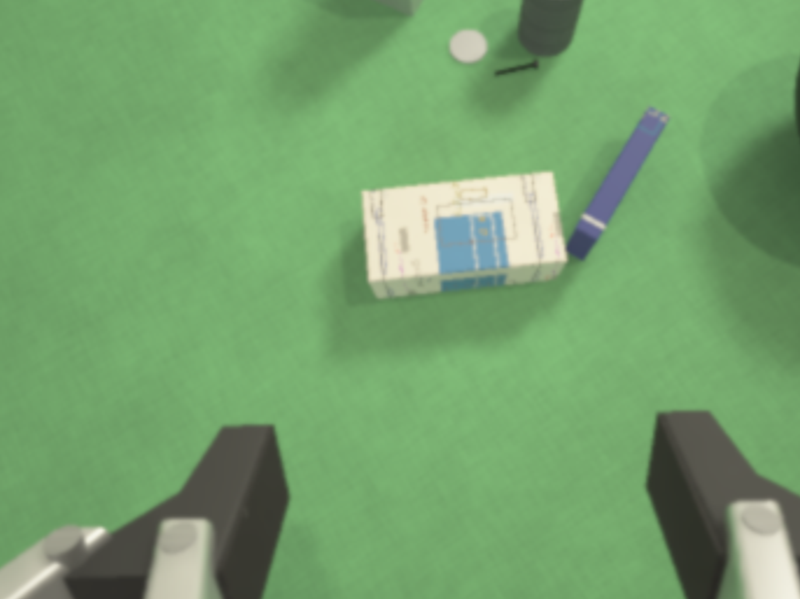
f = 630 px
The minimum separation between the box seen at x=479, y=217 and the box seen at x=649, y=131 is 0.007m.
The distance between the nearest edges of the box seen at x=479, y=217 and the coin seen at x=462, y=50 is 0.092m.
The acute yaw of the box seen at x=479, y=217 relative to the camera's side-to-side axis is 5°.
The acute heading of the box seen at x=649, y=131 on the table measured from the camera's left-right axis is 57°.
